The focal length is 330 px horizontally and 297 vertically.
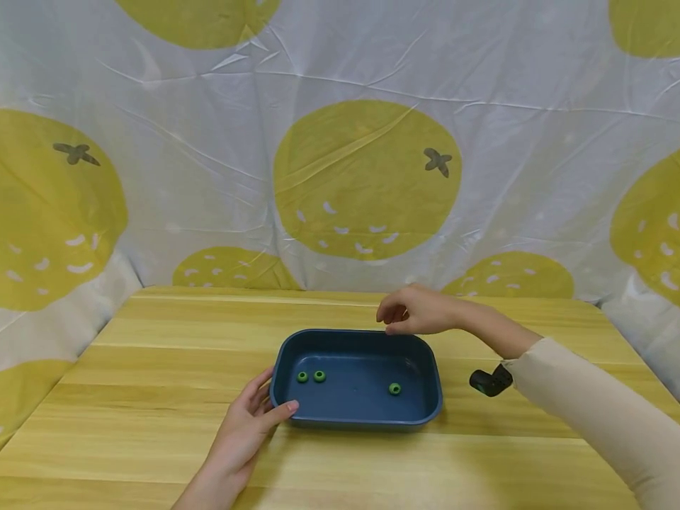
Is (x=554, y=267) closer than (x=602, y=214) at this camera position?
No

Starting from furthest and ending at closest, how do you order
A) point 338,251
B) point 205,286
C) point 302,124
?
point 205,286 > point 338,251 > point 302,124

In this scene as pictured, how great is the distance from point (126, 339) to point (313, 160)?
499 millimetres

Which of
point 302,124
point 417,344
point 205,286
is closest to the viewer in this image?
point 302,124

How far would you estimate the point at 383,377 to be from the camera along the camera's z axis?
1.820ft

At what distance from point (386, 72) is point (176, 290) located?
0.625m

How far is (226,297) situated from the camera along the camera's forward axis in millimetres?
725

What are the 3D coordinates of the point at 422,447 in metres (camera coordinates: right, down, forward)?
(0.116, 0.301, 0.469)

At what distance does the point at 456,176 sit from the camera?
562 mm

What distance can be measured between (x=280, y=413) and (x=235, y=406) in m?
0.061

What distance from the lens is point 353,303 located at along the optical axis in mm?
716

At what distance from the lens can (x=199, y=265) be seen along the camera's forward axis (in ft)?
2.331

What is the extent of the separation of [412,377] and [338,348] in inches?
5.27

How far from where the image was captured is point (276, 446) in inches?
18.67

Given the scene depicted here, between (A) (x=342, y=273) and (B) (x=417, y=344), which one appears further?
(A) (x=342, y=273)

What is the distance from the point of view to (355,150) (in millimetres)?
526

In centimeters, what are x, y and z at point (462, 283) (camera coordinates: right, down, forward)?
(26.0, 6.8, 70.4)

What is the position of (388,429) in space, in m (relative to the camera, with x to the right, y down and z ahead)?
(0.071, 0.285, 0.490)

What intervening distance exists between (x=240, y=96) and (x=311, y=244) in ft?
0.968

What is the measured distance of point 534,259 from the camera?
671mm

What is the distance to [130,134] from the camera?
52.5 cm

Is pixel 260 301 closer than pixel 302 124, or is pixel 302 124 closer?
pixel 302 124

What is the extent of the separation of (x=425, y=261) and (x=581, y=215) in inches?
11.47
